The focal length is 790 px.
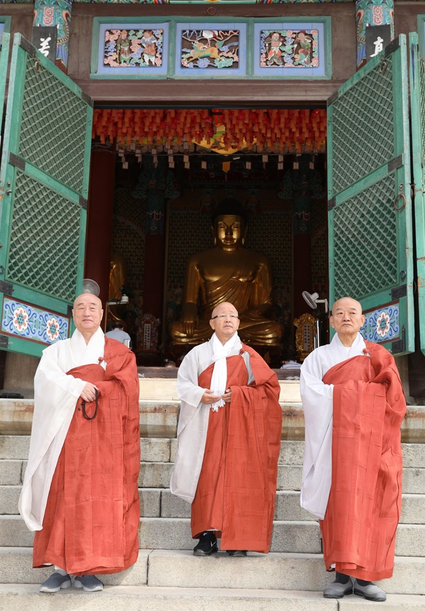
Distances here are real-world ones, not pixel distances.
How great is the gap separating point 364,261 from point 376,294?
0.35 metres

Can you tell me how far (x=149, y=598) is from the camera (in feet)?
11.7

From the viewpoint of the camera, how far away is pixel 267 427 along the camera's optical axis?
4.16 meters

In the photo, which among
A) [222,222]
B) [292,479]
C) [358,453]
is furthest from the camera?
[222,222]

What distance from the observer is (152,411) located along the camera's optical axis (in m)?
4.88

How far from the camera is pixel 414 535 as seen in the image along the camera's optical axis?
4.02m

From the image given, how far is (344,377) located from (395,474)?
543 millimetres

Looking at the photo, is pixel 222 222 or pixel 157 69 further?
pixel 222 222

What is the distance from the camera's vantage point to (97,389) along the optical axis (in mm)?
3975

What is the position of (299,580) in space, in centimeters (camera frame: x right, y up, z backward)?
(41, -131, -379)

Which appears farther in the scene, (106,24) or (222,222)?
(222,222)

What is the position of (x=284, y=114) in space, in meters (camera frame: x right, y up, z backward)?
(0.68, 1.78, -7.43)

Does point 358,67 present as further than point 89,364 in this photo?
Yes

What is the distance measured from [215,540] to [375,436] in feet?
3.19

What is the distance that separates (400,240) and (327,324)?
15.5ft

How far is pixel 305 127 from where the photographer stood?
7.59 m

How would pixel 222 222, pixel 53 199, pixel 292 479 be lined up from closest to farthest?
pixel 292 479 → pixel 53 199 → pixel 222 222

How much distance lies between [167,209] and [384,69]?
5919 mm

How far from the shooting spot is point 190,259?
11039mm

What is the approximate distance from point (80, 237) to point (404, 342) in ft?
9.34

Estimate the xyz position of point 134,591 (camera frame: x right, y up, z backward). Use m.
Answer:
(-0.36, -1.32, -3.65)

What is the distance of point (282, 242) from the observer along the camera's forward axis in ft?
38.5

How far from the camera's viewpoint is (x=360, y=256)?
6277 mm
